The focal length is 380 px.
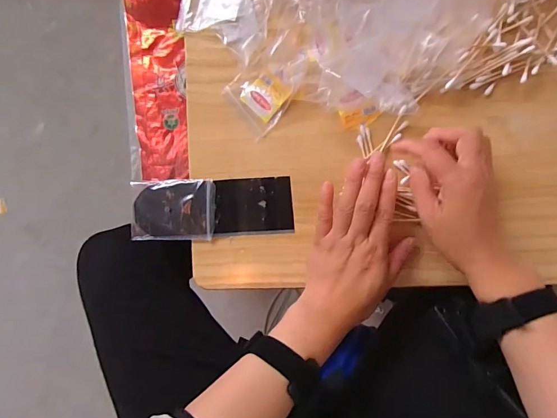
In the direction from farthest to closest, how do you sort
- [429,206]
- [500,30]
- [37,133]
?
[37,133] → [500,30] → [429,206]

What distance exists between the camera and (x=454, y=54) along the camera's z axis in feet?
1.204

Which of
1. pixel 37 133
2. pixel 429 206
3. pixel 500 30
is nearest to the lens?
pixel 429 206

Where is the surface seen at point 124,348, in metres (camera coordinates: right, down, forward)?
(-0.195, 0.177, 0.479)

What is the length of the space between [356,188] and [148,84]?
79.5 centimetres

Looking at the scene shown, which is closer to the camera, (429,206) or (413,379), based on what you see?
(429,206)

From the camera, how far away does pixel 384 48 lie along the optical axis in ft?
1.267

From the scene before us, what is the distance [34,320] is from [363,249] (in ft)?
3.259

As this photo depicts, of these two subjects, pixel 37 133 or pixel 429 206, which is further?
pixel 37 133

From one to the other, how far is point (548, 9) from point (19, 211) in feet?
3.987

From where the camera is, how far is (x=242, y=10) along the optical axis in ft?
1.351

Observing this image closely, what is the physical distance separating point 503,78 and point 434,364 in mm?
293

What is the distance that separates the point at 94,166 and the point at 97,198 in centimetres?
8.8

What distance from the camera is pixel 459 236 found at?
315mm

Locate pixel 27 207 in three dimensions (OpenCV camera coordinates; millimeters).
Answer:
(-686, -4, 1042)

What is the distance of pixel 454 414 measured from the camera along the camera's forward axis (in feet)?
1.192

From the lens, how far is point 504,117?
37.2 centimetres

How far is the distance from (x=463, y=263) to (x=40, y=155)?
1091mm

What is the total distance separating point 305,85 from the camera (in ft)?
1.316

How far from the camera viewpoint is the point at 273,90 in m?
0.400

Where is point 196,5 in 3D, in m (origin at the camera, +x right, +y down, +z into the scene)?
(-0.090, -0.224, 0.426)

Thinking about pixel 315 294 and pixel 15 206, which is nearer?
pixel 315 294

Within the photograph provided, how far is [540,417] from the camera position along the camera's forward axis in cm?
27.1
